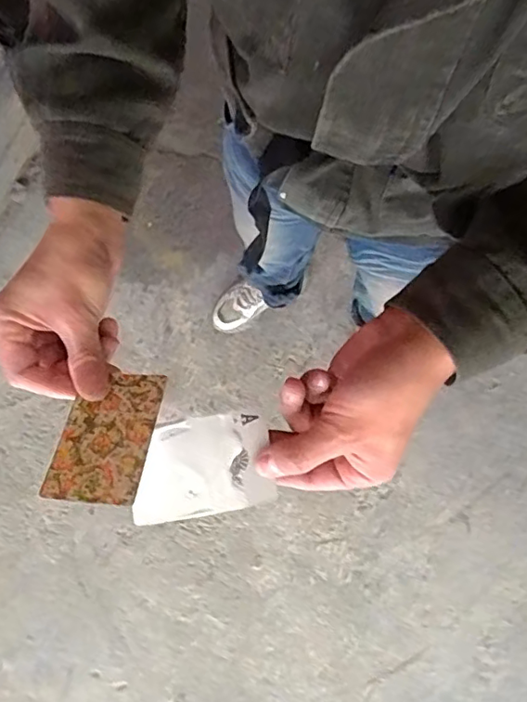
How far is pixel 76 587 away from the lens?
1.312m

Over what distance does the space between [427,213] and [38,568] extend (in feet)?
4.038

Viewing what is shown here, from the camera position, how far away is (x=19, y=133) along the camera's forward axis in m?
1.286

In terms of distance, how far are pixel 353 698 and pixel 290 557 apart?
0.328 metres

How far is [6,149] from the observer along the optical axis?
1.277 metres

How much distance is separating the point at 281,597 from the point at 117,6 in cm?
125.7

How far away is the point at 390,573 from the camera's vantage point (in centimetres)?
132.0

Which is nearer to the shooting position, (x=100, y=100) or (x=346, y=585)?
(x=100, y=100)

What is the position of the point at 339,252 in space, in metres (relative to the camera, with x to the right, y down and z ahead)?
(0.194, -0.253, 1.438)

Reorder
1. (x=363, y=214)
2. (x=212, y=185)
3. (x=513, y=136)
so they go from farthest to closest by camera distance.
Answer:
(x=212, y=185)
(x=363, y=214)
(x=513, y=136)

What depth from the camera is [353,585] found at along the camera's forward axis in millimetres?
1318

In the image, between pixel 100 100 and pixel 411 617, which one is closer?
pixel 100 100

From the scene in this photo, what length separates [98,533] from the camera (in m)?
1.367

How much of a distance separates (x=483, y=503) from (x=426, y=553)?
189mm

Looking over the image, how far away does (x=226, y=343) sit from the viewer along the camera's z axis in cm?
143.2

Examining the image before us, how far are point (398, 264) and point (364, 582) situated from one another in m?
0.894

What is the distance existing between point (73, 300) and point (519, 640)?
1.379 m

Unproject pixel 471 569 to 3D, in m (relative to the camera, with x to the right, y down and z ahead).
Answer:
(0.492, 0.516, 1.327)

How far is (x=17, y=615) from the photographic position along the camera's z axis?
4.317 feet

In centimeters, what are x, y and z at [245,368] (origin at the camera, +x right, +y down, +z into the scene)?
(-4.6, 4.3, 141.5)

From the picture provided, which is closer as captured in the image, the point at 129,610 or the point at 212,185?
the point at 129,610

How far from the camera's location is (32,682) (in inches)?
49.90

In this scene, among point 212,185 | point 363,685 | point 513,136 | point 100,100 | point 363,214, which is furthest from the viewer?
point 212,185
